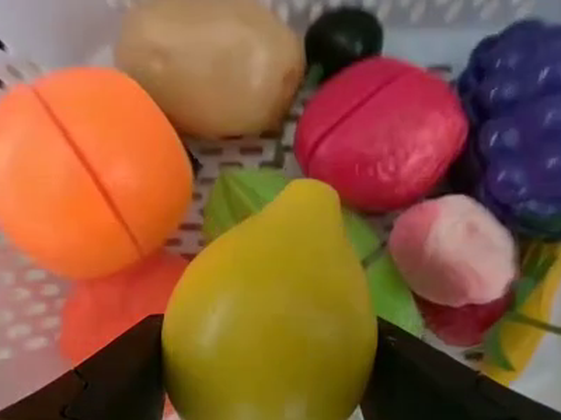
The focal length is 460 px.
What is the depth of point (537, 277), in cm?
14.3
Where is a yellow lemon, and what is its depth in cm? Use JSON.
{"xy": [269, 329], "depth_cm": 7.5}
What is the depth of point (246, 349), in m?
0.075
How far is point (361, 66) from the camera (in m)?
0.119
